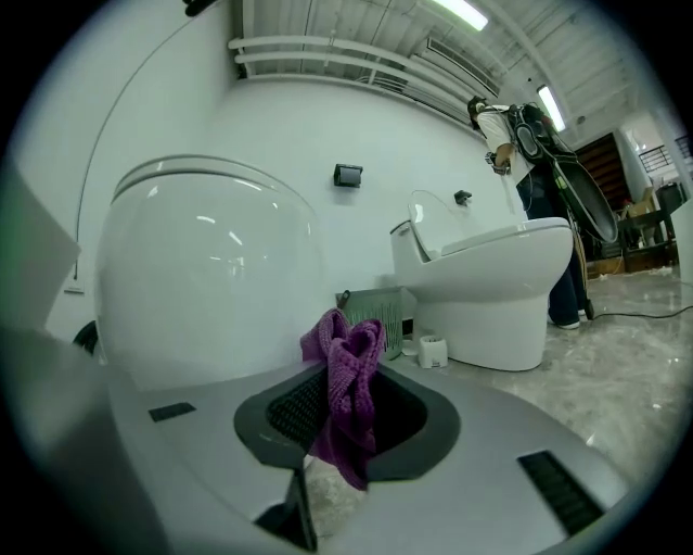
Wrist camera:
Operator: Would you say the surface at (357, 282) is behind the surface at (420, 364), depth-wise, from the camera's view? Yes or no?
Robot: Yes
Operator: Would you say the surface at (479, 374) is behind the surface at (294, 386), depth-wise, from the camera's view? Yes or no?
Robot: Yes
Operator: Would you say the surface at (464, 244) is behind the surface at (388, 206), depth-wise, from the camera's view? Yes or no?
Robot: No
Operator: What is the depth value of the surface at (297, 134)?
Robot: From where the picture was taken, the surface at (297, 134) is about 98.8 centimetres away.
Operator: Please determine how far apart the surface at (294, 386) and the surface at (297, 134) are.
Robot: A string stretched from the surface at (294, 386) to the surface at (297, 134) would measure 151.0 centimetres.
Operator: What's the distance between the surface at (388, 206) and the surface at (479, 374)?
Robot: The vector from the surface at (388, 206) to the surface at (479, 374) has a length of 106.8 centimetres.
